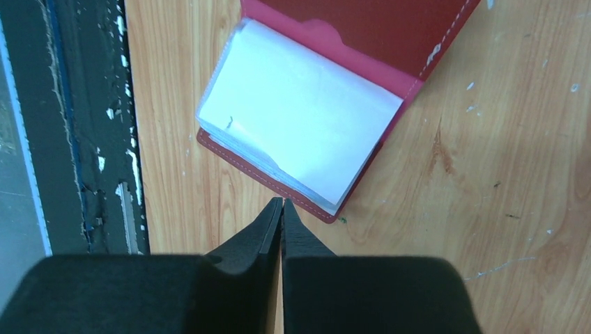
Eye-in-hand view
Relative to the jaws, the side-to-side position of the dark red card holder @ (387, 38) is 5cm right.
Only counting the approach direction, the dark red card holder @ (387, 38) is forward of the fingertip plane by 4cm.
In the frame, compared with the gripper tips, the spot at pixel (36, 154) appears higher.
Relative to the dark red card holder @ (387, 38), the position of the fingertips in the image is lower.
